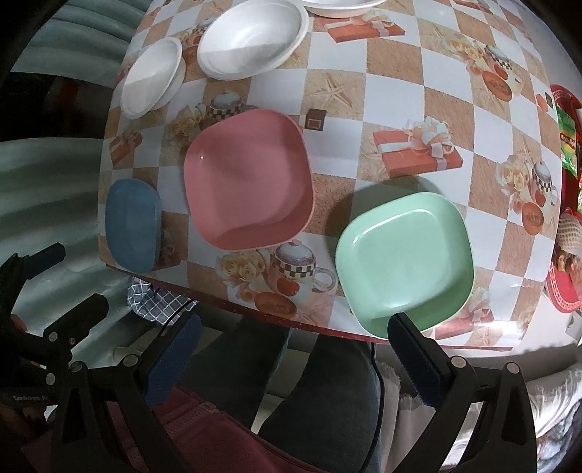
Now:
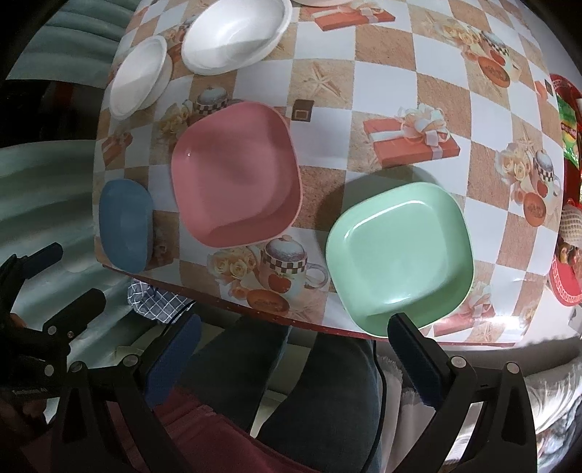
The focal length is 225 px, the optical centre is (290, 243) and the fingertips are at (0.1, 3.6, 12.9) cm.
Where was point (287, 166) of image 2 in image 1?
[300, 173]
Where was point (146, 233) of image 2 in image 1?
[154, 234]
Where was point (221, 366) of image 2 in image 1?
[225, 367]
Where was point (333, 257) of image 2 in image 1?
[342, 261]
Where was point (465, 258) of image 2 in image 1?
[466, 265]
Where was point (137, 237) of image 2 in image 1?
[144, 238]
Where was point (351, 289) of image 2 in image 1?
[358, 293]
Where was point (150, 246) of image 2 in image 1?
[158, 247]
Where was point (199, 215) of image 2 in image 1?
[211, 218]
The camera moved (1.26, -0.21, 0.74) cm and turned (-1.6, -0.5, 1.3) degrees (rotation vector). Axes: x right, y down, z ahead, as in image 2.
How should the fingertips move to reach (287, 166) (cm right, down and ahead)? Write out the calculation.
Match in image 1: (300, 173)
Lens distortion: too large to triangulate
Estimated depth ~ 20.9 cm
Right of the camera ~ -0.4 cm
Down from the camera ~ -7.5 cm
Offset = (right, down, depth) - fingertips = (-0.4, -7.5, 20.9) - (0.1, 3.6, 12.9) = (-0.5, -11.1, 8.0) cm
Would the fingertips close on that exact spot? no
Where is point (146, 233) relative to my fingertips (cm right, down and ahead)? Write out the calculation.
Match in image 1: (154, 234)
Lens distortion: too large to triangulate
Estimated depth ~ 26.4 cm
Right of the camera ~ -20.0 cm
Down from the camera ~ -1.4 cm
Offset = (right, down, depth) - fingertips = (-20.0, -1.4, 26.4) - (0.1, 3.6, 12.9) = (-20.1, -5.0, 13.5) cm
Would the fingertips close on that exact spot? no
